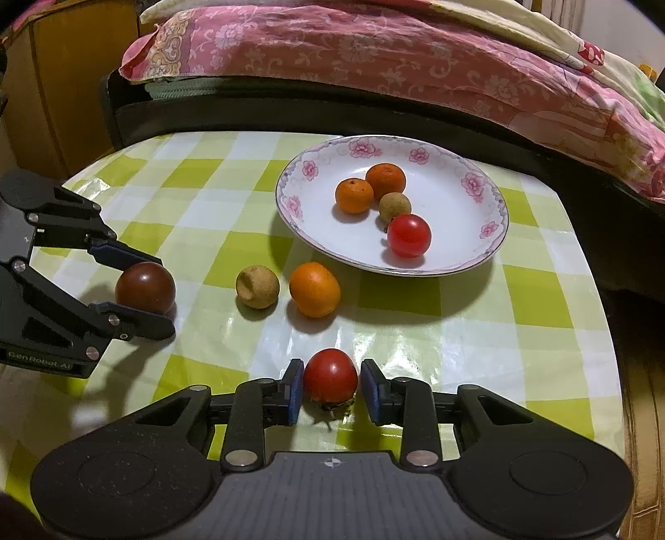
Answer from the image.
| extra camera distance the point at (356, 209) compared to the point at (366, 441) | 85 mm |
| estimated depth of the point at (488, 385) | 162 mm |
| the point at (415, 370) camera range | 170 mm |
